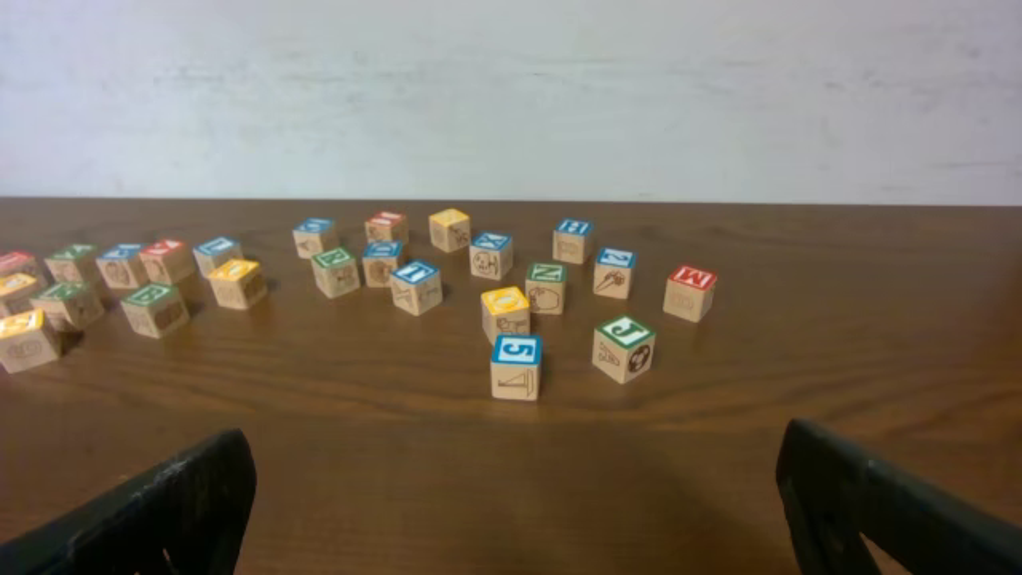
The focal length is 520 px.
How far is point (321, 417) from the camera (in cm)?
33.0
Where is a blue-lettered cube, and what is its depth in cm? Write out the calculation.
Location: (491, 249)
Endpoints: (491, 232), (491, 278)
Size in pixels = 278 − 232 = 46 px
Real size ≈ 4.1 cm
Depth = focal length × real size ÷ size in pixels = 520 × 4.1 ÷ 46 = 46.3 cm
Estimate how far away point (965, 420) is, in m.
0.316
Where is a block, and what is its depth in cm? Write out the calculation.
Location: (623, 341)
Endpoints: (623, 317), (623, 382)
Size in pixels = 382 − 317 = 65 px
Real size ≈ 4.4 cm
Depth = focal length × real size ÷ size in pixels = 520 × 4.4 ÷ 65 = 35.2 cm
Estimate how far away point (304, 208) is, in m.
0.615
